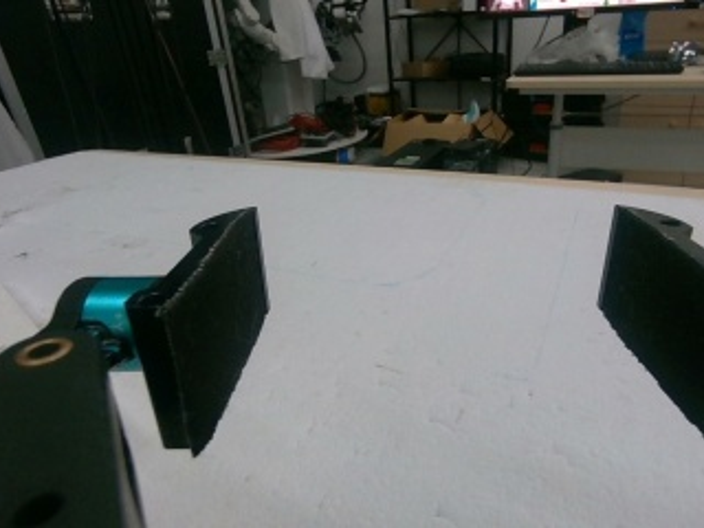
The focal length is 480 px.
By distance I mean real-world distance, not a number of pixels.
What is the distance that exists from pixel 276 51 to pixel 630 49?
1.92m

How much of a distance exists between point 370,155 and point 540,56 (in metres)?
1.81

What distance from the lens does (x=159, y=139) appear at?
146.9 cm

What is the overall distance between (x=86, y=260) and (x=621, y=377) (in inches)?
13.46

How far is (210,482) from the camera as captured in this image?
167 millimetres

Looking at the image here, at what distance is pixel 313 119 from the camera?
10.080 ft

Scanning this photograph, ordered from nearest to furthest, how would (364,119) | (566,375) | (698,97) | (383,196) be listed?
(566,375)
(383,196)
(698,97)
(364,119)

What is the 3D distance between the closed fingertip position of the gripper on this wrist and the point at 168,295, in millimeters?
58

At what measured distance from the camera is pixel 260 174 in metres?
0.51

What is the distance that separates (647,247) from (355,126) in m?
3.27

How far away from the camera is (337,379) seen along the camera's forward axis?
0.680 feet

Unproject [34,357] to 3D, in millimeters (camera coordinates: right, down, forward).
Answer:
(-43, 13, 69)

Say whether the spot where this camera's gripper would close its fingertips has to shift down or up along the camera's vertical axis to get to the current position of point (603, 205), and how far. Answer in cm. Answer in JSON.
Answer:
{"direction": "up", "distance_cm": 5.1}

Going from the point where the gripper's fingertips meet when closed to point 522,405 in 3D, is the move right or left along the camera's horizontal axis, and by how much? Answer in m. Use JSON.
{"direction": "right", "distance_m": 0.047}

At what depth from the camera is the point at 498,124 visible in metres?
2.58

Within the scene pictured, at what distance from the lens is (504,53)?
281.5 cm

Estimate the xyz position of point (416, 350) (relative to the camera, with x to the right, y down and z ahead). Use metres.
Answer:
(0.030, 0.040, 0.218)

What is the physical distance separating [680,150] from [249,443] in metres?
1.83

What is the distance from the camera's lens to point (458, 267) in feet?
0.93

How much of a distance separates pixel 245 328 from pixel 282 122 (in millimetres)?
3229

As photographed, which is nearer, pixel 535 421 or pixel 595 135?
pixel 535 421

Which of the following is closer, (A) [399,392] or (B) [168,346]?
(B) [168,346]

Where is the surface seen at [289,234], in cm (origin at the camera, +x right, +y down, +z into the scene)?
(-4.5, -2.2, 35.8)

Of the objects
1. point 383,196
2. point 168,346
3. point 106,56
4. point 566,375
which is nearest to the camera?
point 168,346

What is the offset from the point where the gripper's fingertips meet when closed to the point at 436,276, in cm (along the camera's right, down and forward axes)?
(3.1, 0.1, 16.7)

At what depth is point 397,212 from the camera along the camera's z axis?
0.38 meters

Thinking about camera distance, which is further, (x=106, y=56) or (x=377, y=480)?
(x=106, y=56)
